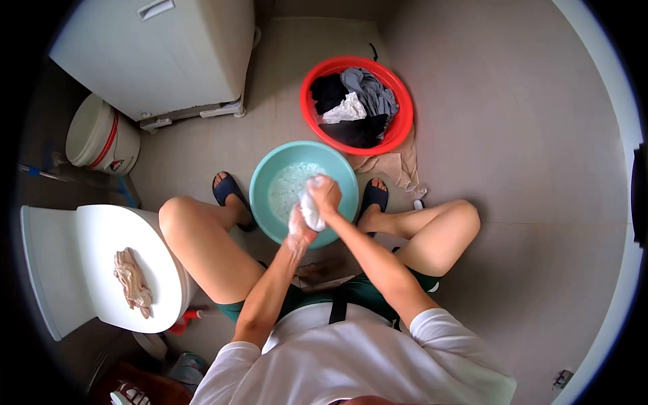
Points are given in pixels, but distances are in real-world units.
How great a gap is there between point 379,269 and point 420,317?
13.2cm

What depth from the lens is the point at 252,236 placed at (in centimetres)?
83.5

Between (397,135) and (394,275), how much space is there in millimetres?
604

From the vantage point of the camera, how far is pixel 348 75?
734 mm

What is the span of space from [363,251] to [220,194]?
58.7cm

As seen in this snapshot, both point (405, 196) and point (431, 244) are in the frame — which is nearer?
point (431, 244)

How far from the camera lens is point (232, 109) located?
0.69 meters

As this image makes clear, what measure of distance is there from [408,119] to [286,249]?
68.0 centimetres

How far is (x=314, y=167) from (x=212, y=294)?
1.964ft

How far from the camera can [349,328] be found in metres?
0.31

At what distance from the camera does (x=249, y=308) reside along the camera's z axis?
1.122ft

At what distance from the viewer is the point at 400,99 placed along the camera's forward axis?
781 mm

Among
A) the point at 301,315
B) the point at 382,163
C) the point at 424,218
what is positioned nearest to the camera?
the point at 301,315

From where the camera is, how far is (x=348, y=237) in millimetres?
434

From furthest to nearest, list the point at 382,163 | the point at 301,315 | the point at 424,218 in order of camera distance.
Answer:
the point at 382,163 > the point at 424,218 > the point at 301,315

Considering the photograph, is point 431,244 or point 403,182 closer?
point 431,244

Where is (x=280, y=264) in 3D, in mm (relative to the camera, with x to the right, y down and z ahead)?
(-109, 143, 413)

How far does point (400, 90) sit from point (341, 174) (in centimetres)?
44.4

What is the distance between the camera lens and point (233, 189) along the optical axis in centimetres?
72.3

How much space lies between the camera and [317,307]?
40.1 cm

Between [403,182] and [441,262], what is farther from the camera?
[403,182]

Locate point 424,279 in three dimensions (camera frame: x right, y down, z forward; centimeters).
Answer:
(23.0, 20.7, 45.1)

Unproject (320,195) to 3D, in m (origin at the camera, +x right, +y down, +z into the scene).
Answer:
(-0.027, -0.002, 0.479)
